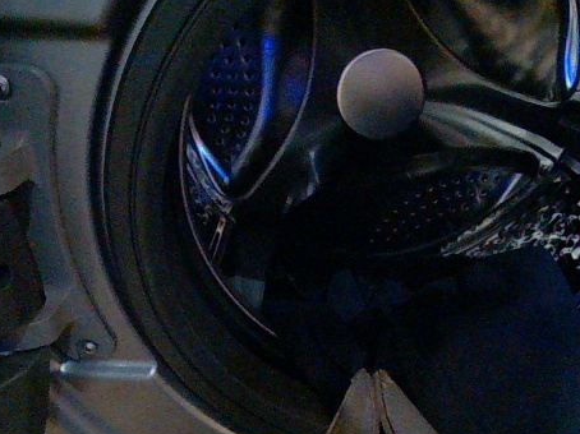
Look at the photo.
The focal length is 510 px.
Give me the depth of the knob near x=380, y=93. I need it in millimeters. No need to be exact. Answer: Approx. 634 millimetres.
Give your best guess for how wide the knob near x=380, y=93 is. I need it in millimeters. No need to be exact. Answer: Approx. 107 millimetres.
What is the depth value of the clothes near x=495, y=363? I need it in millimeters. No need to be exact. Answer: Approx. 324 millimetres.
